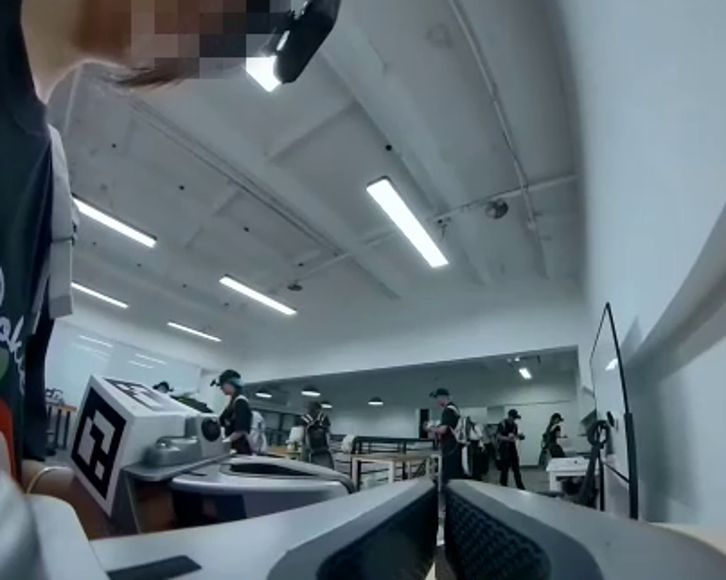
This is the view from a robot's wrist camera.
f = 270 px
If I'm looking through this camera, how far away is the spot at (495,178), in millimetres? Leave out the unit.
2385
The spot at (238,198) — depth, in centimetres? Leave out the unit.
346.2
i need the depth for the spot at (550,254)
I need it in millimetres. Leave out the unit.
2742
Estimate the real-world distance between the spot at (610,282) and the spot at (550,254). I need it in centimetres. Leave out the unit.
154.3
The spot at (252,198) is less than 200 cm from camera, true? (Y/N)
N
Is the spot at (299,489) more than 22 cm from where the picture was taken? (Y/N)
N
